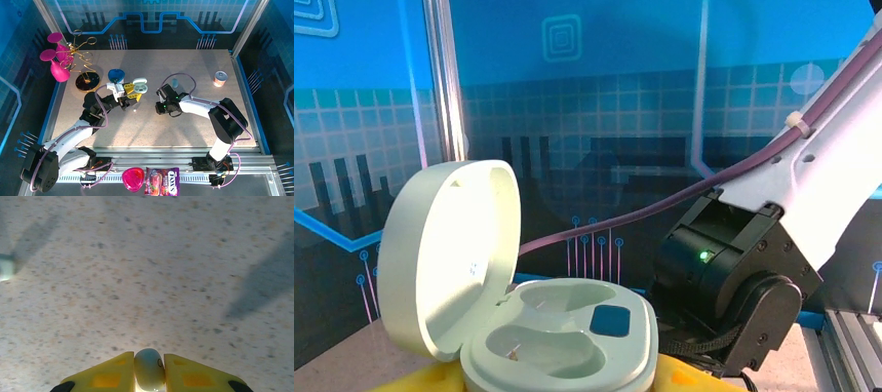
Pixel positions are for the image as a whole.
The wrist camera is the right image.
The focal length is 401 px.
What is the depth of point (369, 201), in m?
0.703
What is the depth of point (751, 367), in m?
0.220
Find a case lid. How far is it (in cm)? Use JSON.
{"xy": [446, 251], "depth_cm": 9.2}
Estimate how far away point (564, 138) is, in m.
0.781
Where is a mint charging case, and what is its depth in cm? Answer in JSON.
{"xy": [559, 364], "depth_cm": 7.7}
